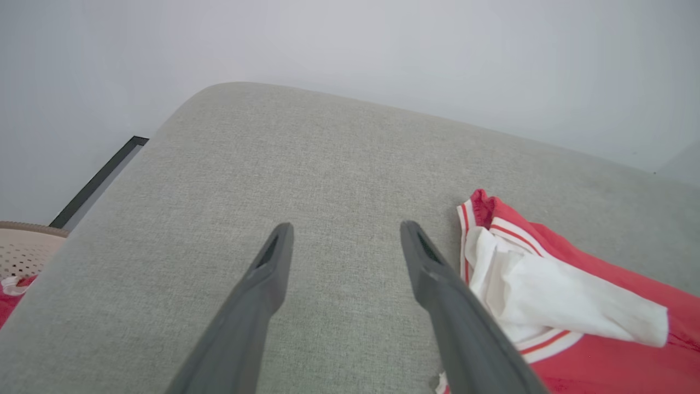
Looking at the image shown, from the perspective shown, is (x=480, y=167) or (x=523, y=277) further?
(x=480, y=167)

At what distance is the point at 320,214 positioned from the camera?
252mm

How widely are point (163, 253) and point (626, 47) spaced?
719mm

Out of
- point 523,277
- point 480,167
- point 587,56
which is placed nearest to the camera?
point 523,277

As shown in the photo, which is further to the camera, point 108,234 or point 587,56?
point 587,56

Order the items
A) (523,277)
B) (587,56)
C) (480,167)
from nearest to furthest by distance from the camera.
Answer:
(523,277) → (480,167) → (587,56)

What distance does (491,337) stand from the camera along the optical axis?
0.059 metres

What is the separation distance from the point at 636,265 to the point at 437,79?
390mm

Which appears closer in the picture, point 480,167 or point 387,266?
point 387,266

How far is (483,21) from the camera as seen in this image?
41.6cm

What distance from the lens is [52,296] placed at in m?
0.180

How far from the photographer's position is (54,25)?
1.488 ft

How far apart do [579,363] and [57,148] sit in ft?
2.943

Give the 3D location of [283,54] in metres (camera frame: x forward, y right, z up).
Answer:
(0.478, -0.115, 0.243)

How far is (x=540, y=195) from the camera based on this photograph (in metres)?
0.283

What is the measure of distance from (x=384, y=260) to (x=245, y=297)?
0.170 metres

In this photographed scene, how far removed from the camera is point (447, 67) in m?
0.472

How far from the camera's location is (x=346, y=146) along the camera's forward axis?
31.9 cm

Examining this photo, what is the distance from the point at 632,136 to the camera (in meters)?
0.537

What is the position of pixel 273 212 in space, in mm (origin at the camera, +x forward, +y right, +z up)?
(248, -68, -21)

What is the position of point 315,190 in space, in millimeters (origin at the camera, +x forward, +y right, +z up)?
(270, -32, 0)

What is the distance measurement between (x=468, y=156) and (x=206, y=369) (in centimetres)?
32.6

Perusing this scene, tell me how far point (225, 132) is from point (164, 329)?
21.6 cm
